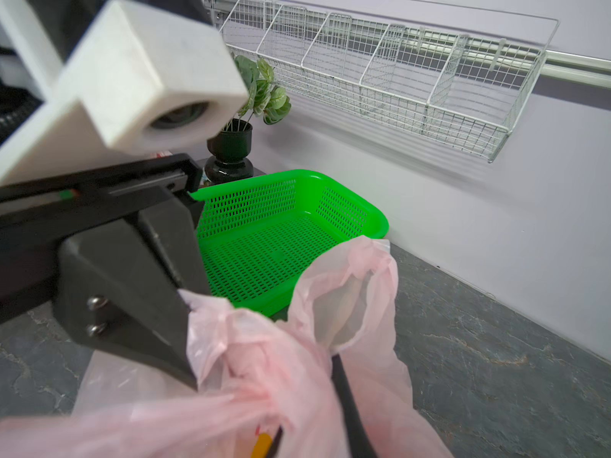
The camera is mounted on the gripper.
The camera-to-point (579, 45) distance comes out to 33.0 centimeters.
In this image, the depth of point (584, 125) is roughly 36.3 centimeters.
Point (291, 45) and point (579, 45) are 51.8 centimeters apart.
